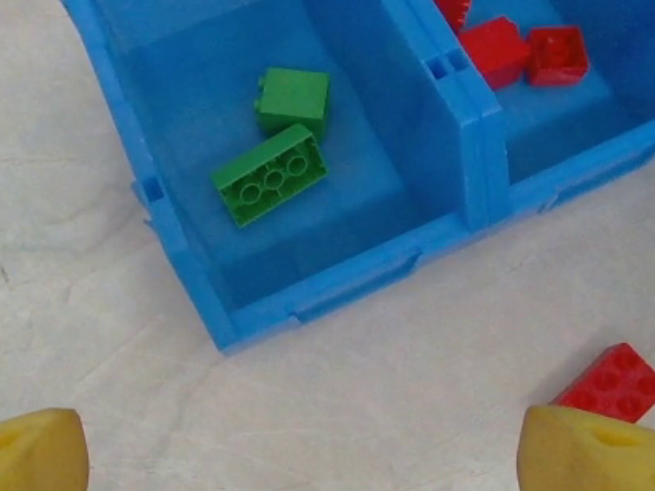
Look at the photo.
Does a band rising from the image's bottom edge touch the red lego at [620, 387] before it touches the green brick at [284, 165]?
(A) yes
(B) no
A
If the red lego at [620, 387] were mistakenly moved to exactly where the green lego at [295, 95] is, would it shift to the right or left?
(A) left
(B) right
A
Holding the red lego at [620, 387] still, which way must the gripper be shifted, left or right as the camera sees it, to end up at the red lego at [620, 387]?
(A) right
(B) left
A
